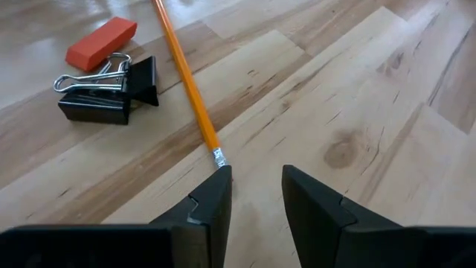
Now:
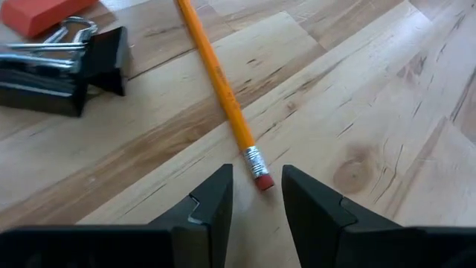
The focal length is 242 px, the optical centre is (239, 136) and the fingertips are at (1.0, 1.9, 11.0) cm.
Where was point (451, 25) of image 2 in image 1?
[426, 23]
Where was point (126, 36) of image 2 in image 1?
[155, 63]
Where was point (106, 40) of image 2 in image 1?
[140, 67]
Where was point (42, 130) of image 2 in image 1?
[102, 136]
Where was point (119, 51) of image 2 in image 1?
[153, 74]
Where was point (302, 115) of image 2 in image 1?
[295, 110]
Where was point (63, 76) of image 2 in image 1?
[113, 96]
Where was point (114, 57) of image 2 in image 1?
[151, 78]
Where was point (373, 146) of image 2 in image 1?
[357, 130]
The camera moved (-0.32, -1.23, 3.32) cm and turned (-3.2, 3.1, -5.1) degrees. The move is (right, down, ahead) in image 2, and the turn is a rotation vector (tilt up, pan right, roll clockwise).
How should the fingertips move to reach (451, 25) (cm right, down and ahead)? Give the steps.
Same point in image 1: (426, 23)
Lens distortion: small
With the camera's turn undone = (426, 23) rotated by (3.2, -3.1, 5.1) degrees = (420, 28)
Disparity in x = 420 − 451 = -31 px
Pixels from centre = 420 − 239 = 181 px
Depth = (focal length × move right − pixels from centre × move ahead) / disparity = (242 × (-0.32) − 181 × 3.32) / (-31) = (-77.44 − 600.92) / (-31) = -678.36 / (-31) = 21.9 cm
Right of the camera ≈ 19.5 cm
Down from the camera ≈ -10.1 cm
From the fingertips = (right, down, depth) − fingertips = (19.5, -10.1, 21.9) − (1.0, 1.9, 11.0) = (18.5, -12.0, 10.9) cm
Between the fingers? no
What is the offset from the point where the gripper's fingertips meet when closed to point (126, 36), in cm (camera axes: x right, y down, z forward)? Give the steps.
Same point in image 1: (155, 63)
Lens distortion: small
With the camera's turn undone = (155, 63) rotated by (3.2, -3.1, 5.1) degrees = (146, 38)
Disparity in x = 146 − 126 = 20 px
Pixels from centre = 146 − 239 = -93 px
Depth = (focal length × move right − pixels from centre × move ahead) / disparity = (242 × (-0.32) − (-93) × 3.32) / 20 = (-77.44 − (-308.76)) / 20 = 231.32 / 20 = 11.6 cm
Right of the camera = (x − centre x) × depth / focal length = (126 − 239) × 11.6 / 242 = -5.4 cm
Down from the camera = (y − centre y) × depth / focal length = (36 − 136) × 11.6 / 242 = -4.8 cm
From the fingertips = (right, down, depth) − fingertips = (-5.4, -4.8, 11.6) − (1.0, 1.9, 11.0) = (-6.4, -6.7, 0.6) cm
Between the fingers? no
